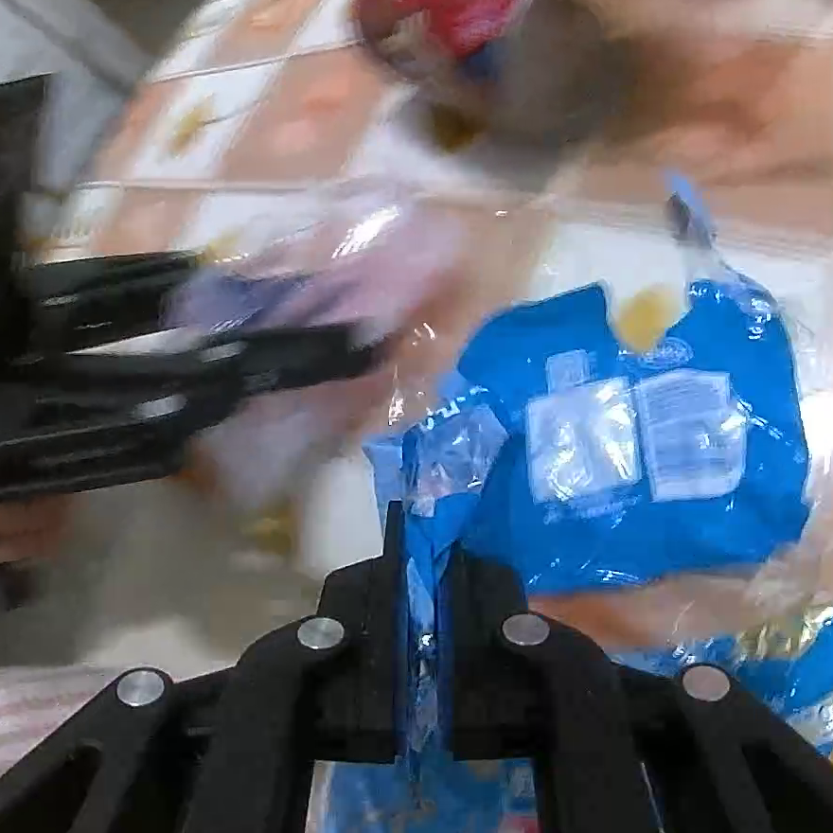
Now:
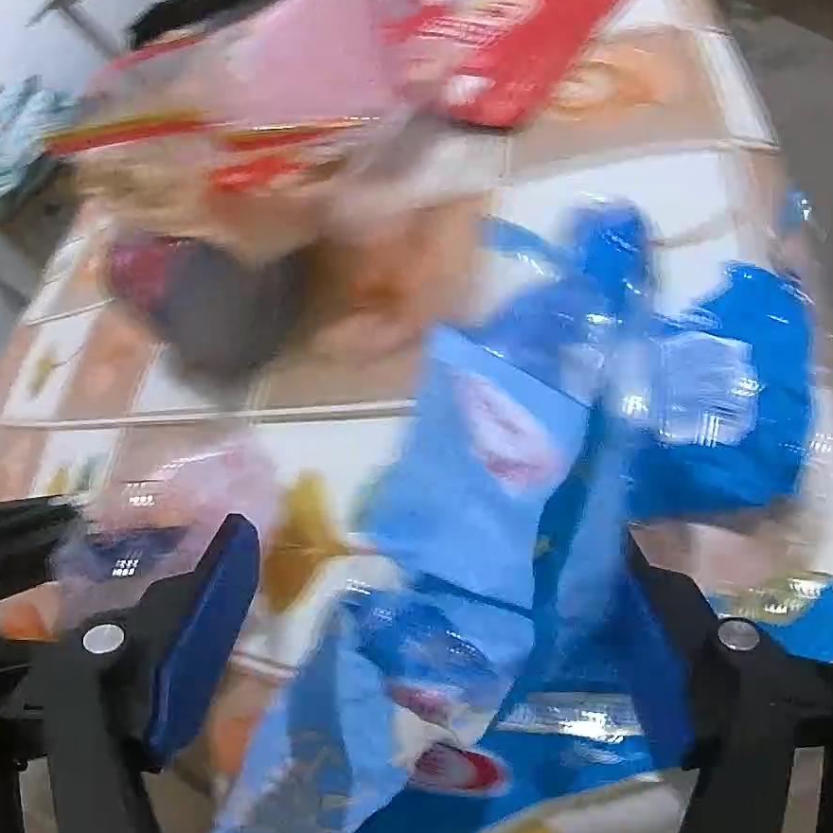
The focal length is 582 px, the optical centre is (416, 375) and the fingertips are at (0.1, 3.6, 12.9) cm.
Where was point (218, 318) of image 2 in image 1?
[541, 81]
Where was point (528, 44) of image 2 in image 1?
out of view
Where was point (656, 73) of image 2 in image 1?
out of view
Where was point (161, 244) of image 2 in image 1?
out of view
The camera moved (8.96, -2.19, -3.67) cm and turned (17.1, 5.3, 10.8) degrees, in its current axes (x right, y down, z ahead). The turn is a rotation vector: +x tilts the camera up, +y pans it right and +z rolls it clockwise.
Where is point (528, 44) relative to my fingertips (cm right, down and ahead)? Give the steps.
Match in image 1: out of view, so can't triangulate
Estimated depth ≈ 25.1 cm
Right of the camera ≈ 5.6 cm
Down from the camera ≈ -16.4 cm
Offset = (right, down, depth) - fingertips = (5.6, -16.4, 25.1) - (0.1, 3.6, 12.9) = (5.5, -20.0, 12.2) cm
If I closed now, would that point be between the fingertips? no
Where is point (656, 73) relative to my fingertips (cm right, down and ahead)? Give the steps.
Match in image 1: out of view, so can't triangulate
Estimated depth ≈ 21.1 cm
Right of the camera ≈ 10.4 cm
Down from the camera ≈ -13.1 cm
Offset = (right, down, depth) - fingertips = (10.4, -13.1, 21.1) - (0.1, 3.6, 12.9) = (10.3, -16.7, 8.2) cm
If I closed now, would that point be between the fingertips? no
